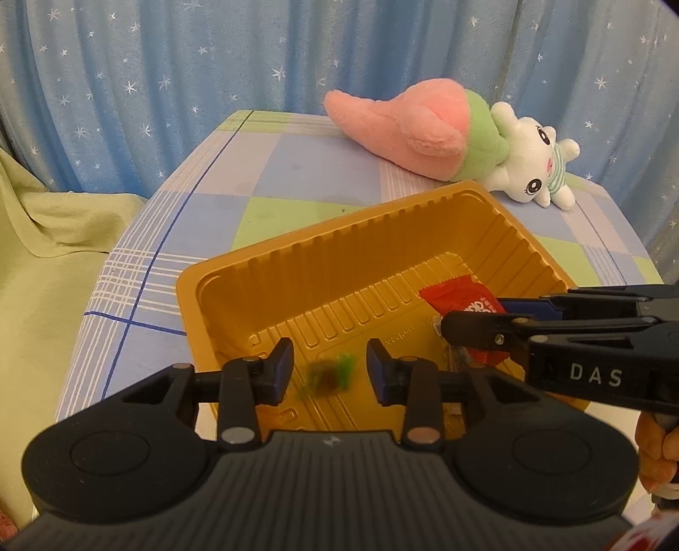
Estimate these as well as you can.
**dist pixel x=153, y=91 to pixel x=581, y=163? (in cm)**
It comes to 95.6 cm.

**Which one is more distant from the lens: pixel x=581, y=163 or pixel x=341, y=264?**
My answer is pixel x=581, y=163.

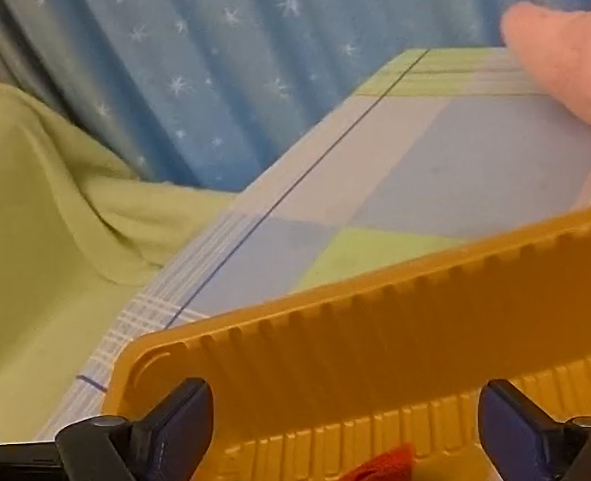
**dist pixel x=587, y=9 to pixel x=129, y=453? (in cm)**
It comes to 59.3 cm.

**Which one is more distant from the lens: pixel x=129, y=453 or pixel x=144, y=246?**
My answer is pixel x=144, y=246.

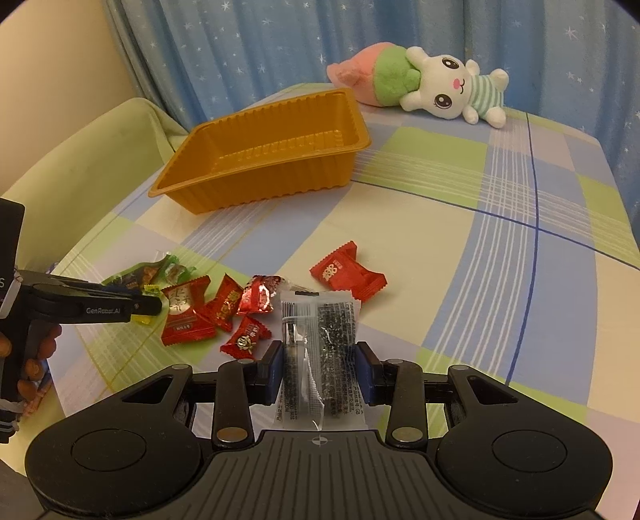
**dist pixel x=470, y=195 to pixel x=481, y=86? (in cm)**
It comes to 26.5 cm.

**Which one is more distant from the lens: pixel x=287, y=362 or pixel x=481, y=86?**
My answer is pixel x=481, y=86.

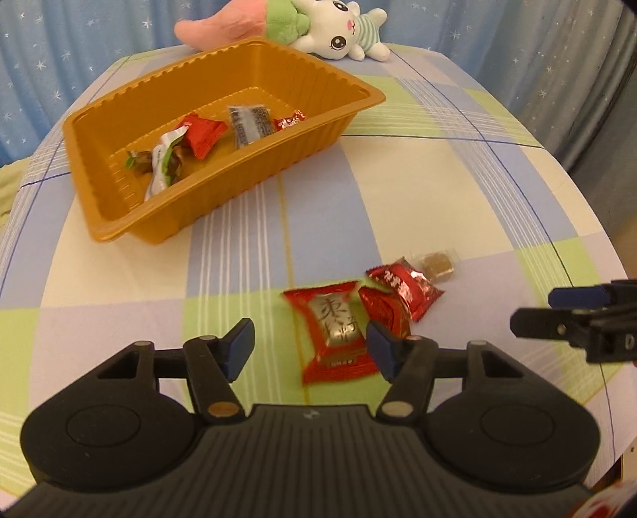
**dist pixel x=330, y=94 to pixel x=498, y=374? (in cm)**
It comes to 30.0 cm.

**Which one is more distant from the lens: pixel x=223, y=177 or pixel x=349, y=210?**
My answer is pixel x=349, y=210.

